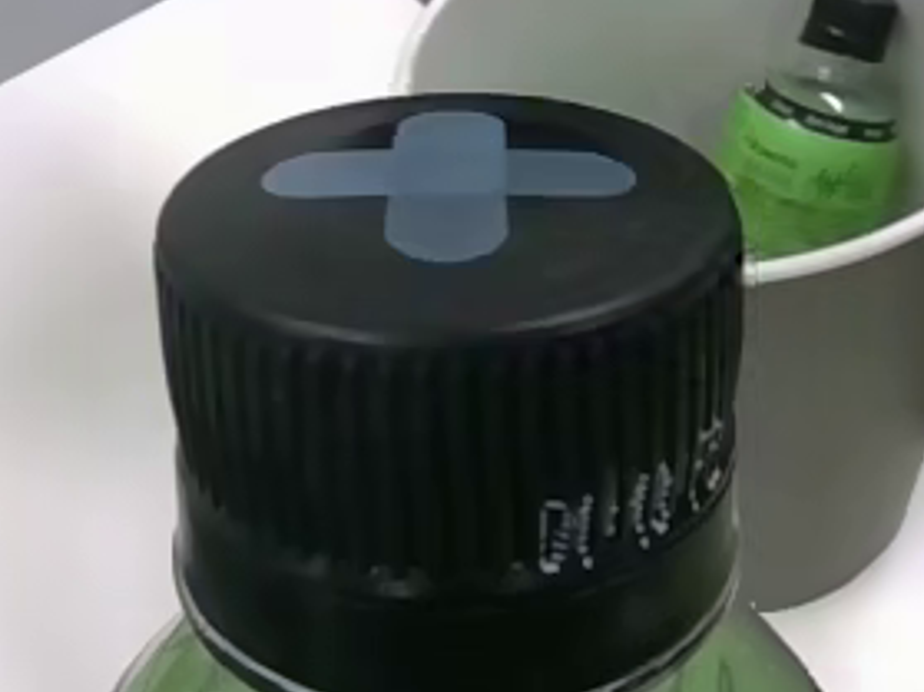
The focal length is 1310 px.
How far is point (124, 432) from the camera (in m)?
0.672
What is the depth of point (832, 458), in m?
0.448
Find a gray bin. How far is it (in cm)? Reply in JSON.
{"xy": [839, 395], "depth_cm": 41.3}
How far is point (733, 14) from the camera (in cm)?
51.5
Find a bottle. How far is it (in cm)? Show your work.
Position in the image: (822, 147)
Edges: (729, 122), (898, 118)
Apparent size = sqrt((898 - 729)^2 + (122 - 118)^2) = 169 px
Actual size: about 6.1 cm
Depth = focal length * actual size / apparent size = 1310 * 6.1 / 169 = 47.3 cm
